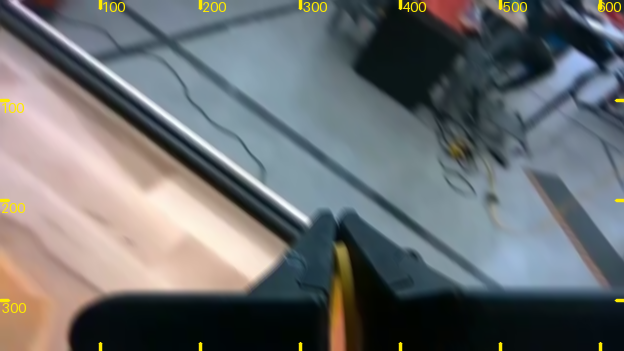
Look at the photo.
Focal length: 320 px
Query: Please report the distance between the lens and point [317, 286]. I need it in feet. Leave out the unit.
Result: 0.2
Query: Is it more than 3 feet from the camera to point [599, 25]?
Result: yep
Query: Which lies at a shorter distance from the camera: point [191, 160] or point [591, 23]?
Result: point [191, 160]
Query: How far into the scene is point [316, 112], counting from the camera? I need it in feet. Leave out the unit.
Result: 6.5
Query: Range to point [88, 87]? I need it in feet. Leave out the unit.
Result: 1.1
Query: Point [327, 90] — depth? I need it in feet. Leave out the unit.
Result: 7.1
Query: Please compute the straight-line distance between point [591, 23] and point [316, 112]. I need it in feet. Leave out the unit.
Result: 6.2
